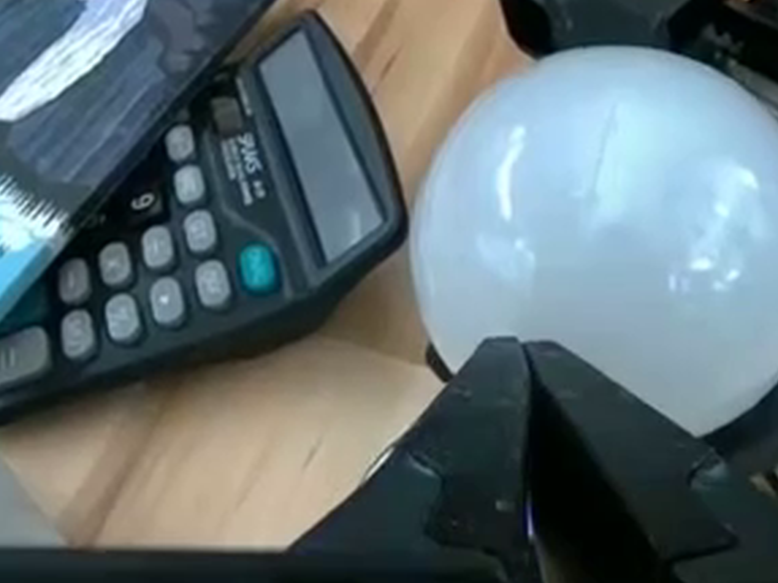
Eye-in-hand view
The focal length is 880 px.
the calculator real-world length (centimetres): 12.6
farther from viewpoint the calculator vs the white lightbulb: calculator
